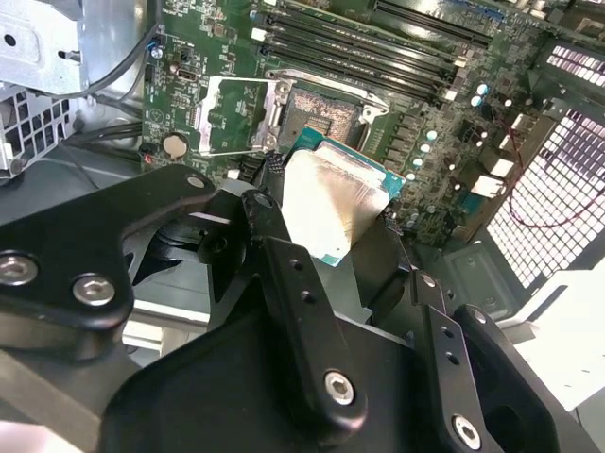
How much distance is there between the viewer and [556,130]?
0.27 metres

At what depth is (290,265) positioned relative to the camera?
8.5 cm

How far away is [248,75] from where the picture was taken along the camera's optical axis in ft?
0.95

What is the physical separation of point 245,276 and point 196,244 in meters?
0.02

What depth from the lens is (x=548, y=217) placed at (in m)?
0.26

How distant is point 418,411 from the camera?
0.07 meters

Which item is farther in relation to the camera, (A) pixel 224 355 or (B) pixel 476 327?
(B) pixel 476 327

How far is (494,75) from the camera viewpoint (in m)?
0.29

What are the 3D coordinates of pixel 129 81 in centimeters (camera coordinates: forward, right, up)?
(30.9, -14.2, 11.9)

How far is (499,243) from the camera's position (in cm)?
30.4

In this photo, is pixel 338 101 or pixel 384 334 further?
pixel 338 101

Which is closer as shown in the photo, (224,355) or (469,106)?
(224,355)

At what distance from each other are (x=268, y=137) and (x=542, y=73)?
21.2 centimetres

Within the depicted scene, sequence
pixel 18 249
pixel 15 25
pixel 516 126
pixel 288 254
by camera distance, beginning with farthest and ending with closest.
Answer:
pixel 516 126, pixel 15 25, pixel 288 254, pixel 18 249

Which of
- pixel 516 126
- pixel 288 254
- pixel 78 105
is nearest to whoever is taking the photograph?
pixel 288 254

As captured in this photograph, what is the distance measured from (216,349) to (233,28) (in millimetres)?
266

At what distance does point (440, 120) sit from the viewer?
30.8 centimetres

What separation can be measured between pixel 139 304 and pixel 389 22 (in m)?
0.26

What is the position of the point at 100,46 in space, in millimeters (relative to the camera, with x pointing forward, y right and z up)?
(293, -158, 141)

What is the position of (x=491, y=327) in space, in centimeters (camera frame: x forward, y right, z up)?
(10.8, 5.5, -3.0)

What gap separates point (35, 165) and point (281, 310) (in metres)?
0.34

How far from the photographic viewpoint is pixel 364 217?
5.73 inches

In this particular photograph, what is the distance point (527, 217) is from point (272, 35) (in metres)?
0.23
